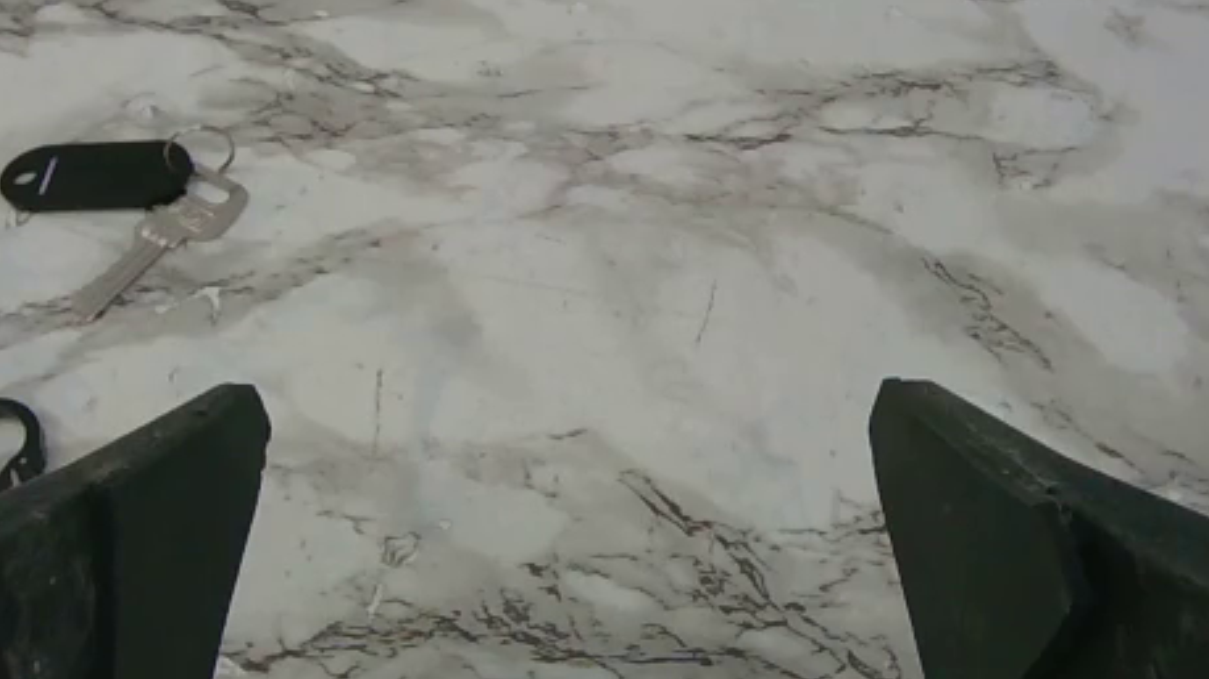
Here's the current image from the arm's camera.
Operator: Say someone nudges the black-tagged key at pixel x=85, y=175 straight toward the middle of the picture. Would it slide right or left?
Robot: Right.
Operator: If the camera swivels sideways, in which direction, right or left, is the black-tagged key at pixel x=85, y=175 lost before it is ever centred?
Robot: Right.
